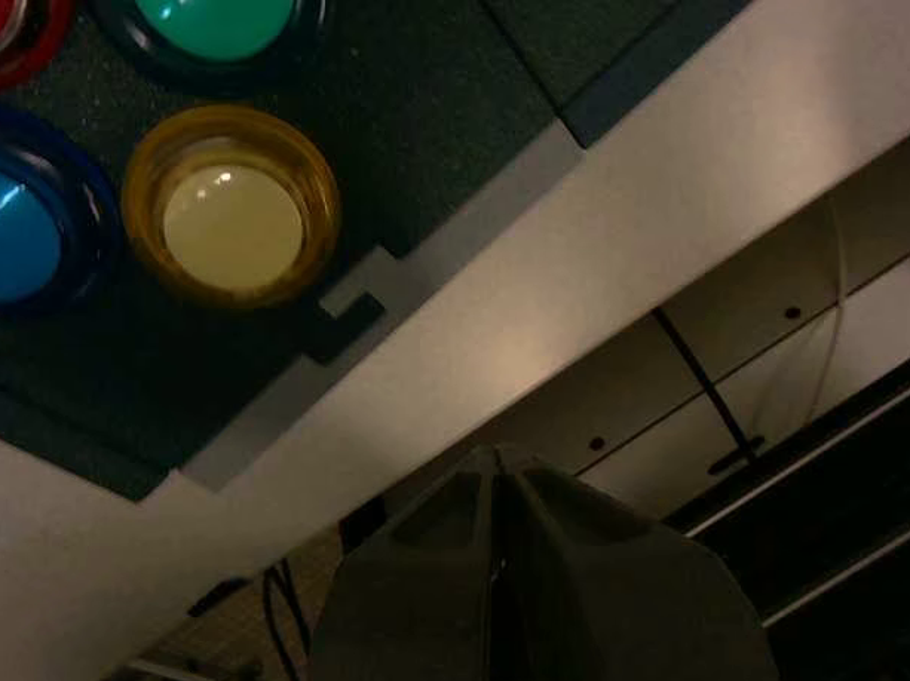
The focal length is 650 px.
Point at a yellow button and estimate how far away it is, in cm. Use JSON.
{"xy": [230, 215], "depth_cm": 9.2}
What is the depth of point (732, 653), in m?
0.07
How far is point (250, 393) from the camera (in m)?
0.12
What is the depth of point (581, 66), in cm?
10.3
